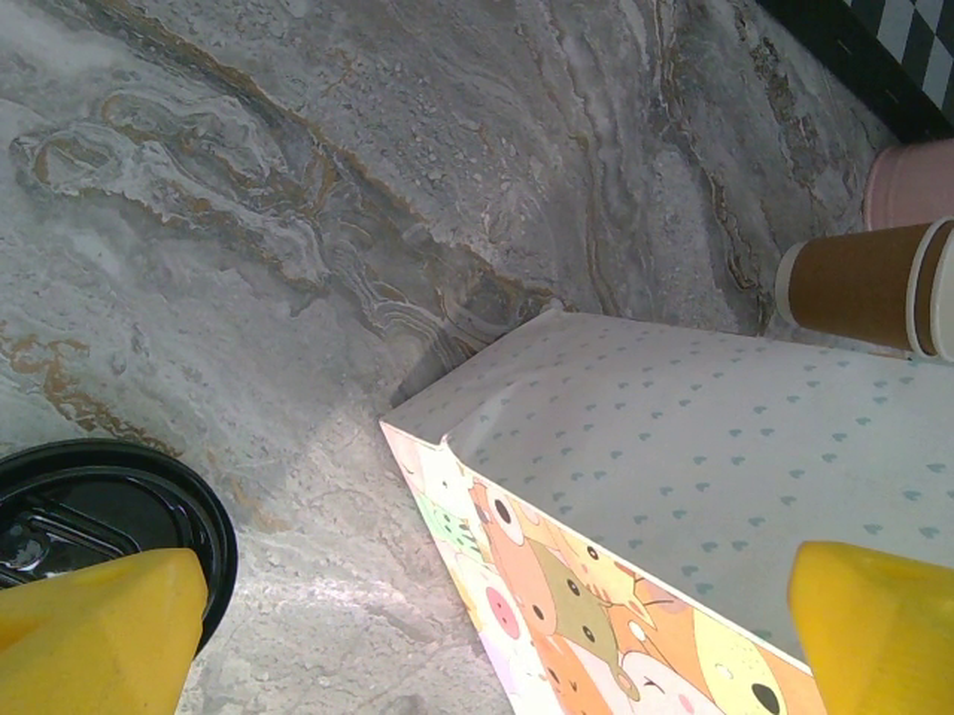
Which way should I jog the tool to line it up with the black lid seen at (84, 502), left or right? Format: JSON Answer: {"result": "left"}
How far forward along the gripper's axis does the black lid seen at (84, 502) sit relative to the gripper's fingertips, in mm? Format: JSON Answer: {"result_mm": 81}
